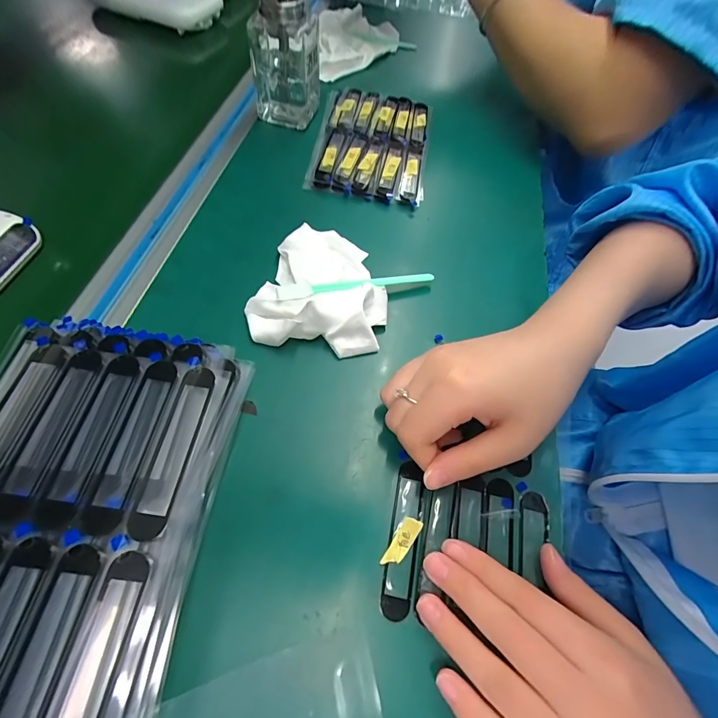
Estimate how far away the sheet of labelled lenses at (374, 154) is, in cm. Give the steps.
Edge pixels: (315, 143), (423, 162)
True size ~ 11.1 cm
Apparent size = sqrt((423 - 315)**2 + (162 - 143)**2) = 110 px
Focal length ~ 380 px
Depth = focal length * true size / apparent size = 380 * 11.1 / 110 = 38.3 cm
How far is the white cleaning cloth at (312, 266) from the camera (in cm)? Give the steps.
Edge pixels: (246, 303), (387, 302)
True size ~ 10.4 cm
Apparent size = sqrt((387 - 246)**2 + (303 - 302)**2) = 141 px
Depth = focal length * true size / apparent size = 380 * 10.4 / 141 = 28.0 cm
